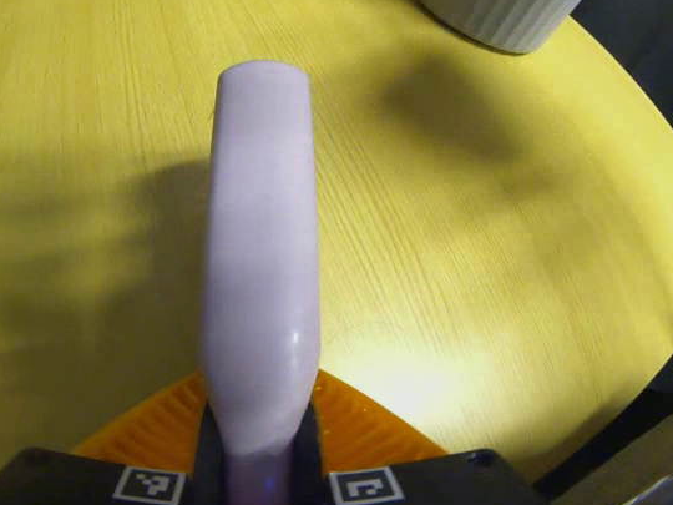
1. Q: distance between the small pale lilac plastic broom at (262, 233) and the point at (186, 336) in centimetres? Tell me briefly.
Approximately 9.4 cm.
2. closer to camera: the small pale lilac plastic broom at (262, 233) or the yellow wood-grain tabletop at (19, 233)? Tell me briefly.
The small pale lilac plastic broom.
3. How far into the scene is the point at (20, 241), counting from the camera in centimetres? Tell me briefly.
Roughly 16.0 cm.
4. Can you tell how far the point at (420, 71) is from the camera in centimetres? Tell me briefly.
26.3 cm from the camera.
